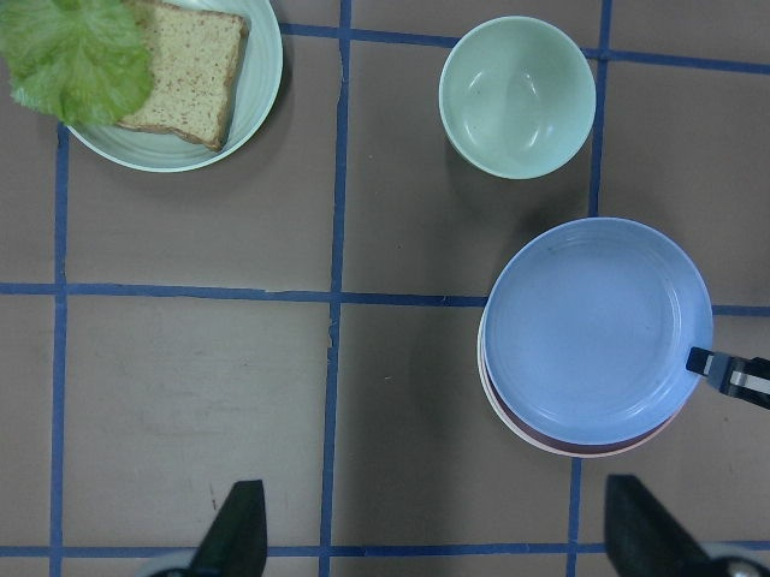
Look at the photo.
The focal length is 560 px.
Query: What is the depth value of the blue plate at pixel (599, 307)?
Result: 0.531 metres
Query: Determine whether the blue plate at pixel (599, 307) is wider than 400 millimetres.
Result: No
